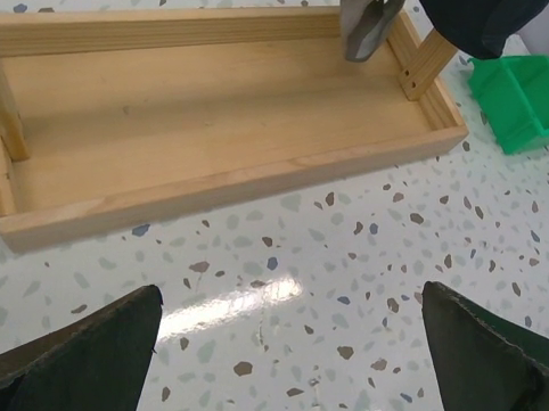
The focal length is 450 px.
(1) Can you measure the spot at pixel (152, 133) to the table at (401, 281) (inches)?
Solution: 13.7 in
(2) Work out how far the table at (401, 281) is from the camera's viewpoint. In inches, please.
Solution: 21.3 in
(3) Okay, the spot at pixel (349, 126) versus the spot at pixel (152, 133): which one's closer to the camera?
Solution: the spot at pixel (152, 133)
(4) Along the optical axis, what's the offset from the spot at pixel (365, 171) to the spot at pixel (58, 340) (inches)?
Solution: -19.3 in
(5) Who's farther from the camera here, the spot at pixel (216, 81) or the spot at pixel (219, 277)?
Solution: the spot at pixel (216, 81)
